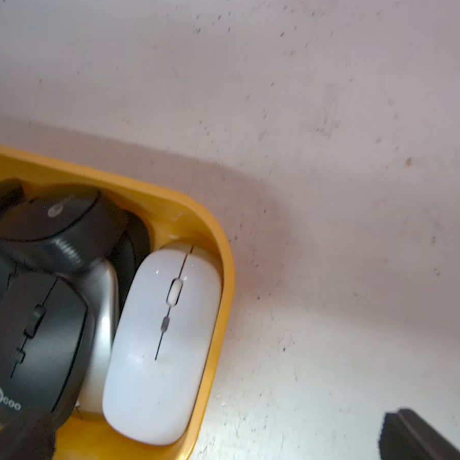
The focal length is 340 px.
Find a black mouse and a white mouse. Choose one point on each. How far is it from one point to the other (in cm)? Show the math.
Black mouse: at (40, 338), depth ≈ 21.1 cm
White mouse: at (163, 338), depth ≈ 20.9 cm
Gap in the image plane ≈ 7.5 cm
Depth gap = 21.1 − 20.9 = 0.2 cm
Distance = √(gap in the image plane² + depth gap²) = √(7.5² + 0.2²) = 7.5 cm
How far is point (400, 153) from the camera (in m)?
0.265
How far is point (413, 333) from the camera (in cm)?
24.2
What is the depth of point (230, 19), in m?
0.299
